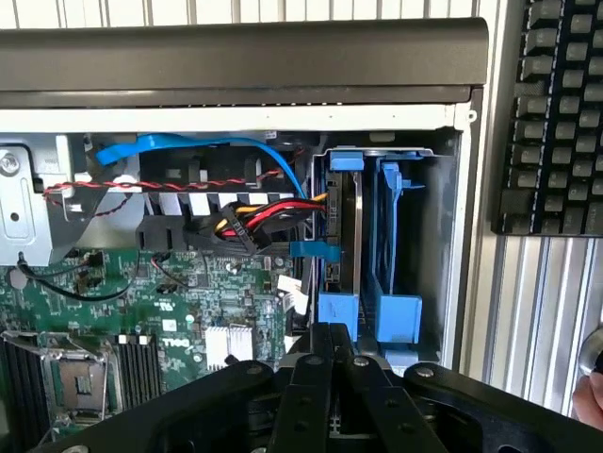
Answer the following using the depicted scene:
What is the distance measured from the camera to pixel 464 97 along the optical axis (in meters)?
0.161

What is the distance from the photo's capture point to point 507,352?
0.366 meters

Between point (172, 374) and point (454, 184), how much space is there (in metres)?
0.328

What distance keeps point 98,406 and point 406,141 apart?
40.1cm

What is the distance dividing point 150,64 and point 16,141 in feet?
0.503

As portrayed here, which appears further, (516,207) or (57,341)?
(57,341)

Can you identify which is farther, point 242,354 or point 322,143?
point 242,354

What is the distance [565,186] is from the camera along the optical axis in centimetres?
29.8

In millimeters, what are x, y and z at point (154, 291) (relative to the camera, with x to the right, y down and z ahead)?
(-142, 58, 356)

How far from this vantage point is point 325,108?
166 mm

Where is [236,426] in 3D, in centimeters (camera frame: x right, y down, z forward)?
(-1.7, 5.0, 9.5)

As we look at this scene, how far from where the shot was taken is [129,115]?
0.173m

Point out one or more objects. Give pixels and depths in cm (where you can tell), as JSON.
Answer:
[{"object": "blue cable", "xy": [164, 142]}, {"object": "keyboard", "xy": [556, 113], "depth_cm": 28.8}, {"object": "disk", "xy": [350, 226], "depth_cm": 19.5}]

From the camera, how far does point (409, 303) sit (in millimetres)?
196

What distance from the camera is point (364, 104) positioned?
0.166m

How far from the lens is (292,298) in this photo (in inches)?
11.10

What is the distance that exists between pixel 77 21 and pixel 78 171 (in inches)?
8.96
